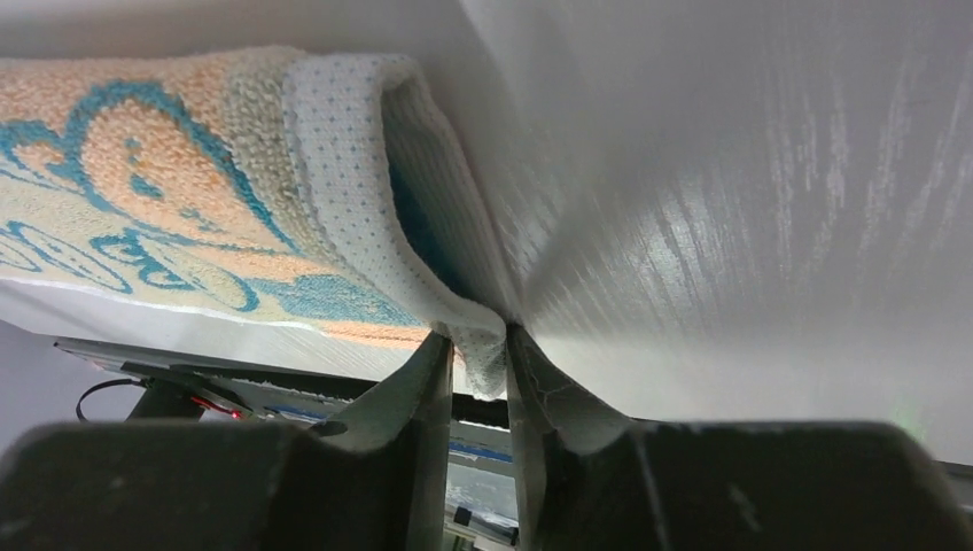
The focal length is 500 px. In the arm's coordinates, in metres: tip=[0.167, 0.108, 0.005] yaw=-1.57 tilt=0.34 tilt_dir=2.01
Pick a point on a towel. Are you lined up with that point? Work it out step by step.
Towel: pixel (238, 184)
Going straight down, the gripper lands at: (478, 333)
Error right in the image: about -0.046 m
Error up in the image: about 0.062 m
Image right, in the arm's axes = (cos(yaw), sin(yaw)) = (cos(-1.57), sin(-1.57)) = (0.001, -1.000)
Image up, in the arm's axes = (-sin(yaw), cos(yaw)) = (1.000, 0.001)
Move = error right * image right + error up * image up = -0.046 * (0.001, -1.000) + 0.062 * (1.000, 0.001) = (0.062, 0.046) m
New position = tip + move = (0.167, 0.108) + (0.062, 0.046) = (0.229, 0.154) m
Distance to move = sqrt(0.062^2 + 0.046^2) = 0.077 m
Lined up (within 0.02 m)? 0.077 >= 0.02, so no
